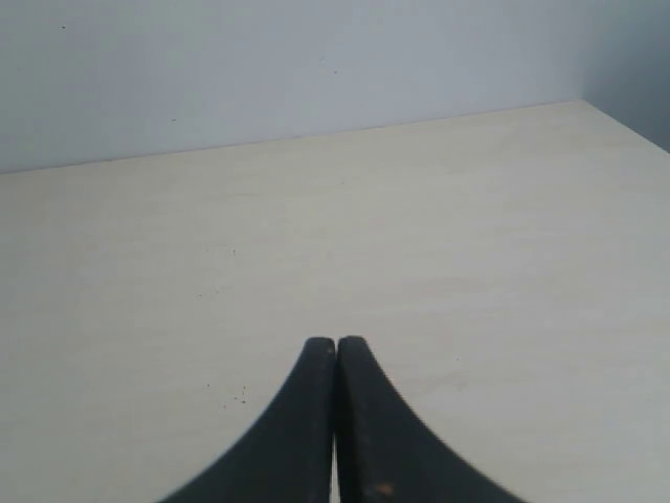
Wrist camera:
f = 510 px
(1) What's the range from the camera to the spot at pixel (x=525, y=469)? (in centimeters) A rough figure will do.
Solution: 27 centimeters
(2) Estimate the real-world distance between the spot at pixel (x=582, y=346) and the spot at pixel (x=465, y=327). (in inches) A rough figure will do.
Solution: 3 inches
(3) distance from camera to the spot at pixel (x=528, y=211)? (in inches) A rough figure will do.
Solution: 18 inches
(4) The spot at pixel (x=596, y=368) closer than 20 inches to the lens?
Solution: yes
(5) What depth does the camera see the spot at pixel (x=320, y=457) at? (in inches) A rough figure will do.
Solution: 3 inches
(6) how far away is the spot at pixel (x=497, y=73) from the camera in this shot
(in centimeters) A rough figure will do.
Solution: 64 centimeters
